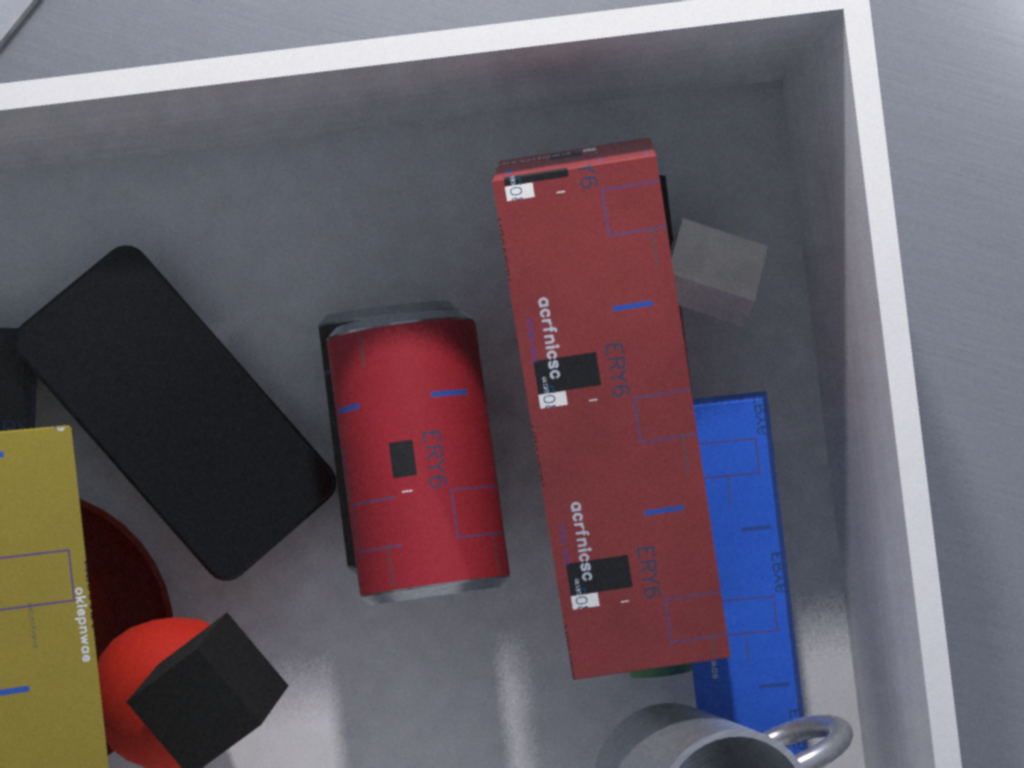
The depth of the mug seen at (695, 728) is one hundred centimetres.
From the lens, the spot at (662, 498) is about ninety-nine centimetres away.
The phone seen at (175, 412) appears at a camera distance of one hundred thirteen centimetres.
The spot at (124, 182) is at a depth of one hundred sixteen centimetres.
